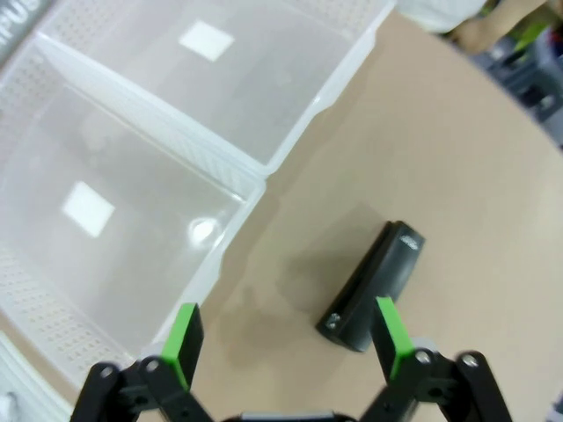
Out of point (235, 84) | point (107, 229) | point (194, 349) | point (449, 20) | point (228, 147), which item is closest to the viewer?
point (194, 349)

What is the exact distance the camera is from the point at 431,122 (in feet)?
0.984

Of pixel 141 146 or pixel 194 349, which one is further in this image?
pixel 141 146

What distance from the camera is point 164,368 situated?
0.091 m

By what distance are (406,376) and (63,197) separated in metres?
0.323

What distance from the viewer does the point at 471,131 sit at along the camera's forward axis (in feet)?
0.993

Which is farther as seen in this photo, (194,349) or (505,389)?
(505,389)

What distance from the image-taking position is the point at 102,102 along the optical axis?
27.3cm

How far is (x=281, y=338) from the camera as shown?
10.61 inches

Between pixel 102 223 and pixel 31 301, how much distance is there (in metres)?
0.105

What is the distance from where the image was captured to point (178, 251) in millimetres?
270

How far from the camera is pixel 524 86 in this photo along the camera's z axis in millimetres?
1060

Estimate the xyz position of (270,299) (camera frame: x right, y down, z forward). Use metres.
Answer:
(-0.011, 0.072, 0.273)

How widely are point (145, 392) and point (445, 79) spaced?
0.383 metres

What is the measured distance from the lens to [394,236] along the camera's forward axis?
248 mm

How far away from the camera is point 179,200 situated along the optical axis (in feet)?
0.899

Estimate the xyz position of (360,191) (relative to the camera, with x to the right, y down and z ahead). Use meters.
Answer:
(0.071, -0.023, 0.287)

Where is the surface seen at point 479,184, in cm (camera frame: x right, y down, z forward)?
(21.1, -3.4, 29.6)

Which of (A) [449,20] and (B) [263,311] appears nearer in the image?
(B) [263,311]

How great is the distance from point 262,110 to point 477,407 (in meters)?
0.278

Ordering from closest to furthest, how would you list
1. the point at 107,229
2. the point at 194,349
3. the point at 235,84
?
1. the point at 194,349
2. the point at 107,229
3. the point at 235,84

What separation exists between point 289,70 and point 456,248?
0.242 meters

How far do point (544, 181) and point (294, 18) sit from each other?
0.359 m
